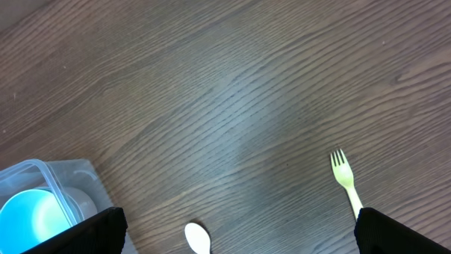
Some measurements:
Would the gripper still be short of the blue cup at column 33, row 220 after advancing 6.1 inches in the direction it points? yes
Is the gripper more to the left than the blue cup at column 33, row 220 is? no
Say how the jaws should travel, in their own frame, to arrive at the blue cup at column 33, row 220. left by 12.4 inches, down by 8.1 inches and forward by 8.1 inches
